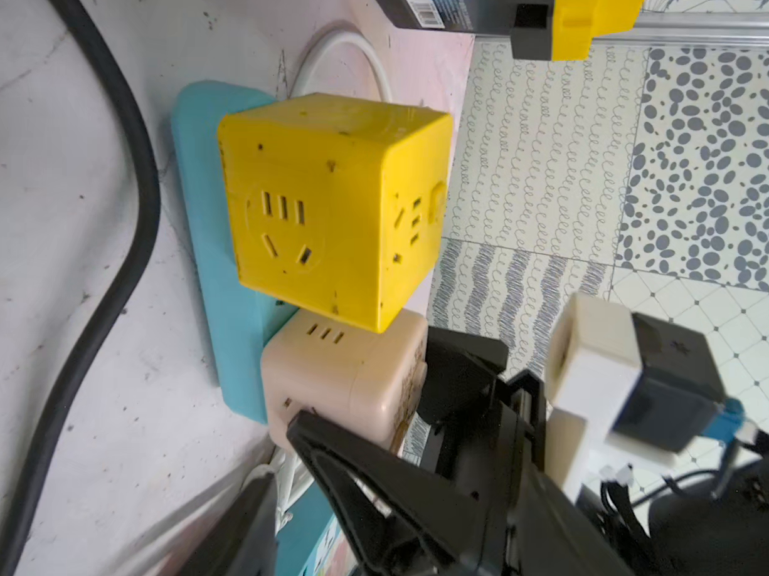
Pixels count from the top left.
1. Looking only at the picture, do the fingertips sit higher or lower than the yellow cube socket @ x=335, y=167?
lower
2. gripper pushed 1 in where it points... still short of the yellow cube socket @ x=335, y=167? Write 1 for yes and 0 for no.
1
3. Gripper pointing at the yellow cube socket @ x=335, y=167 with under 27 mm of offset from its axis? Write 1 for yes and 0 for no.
0
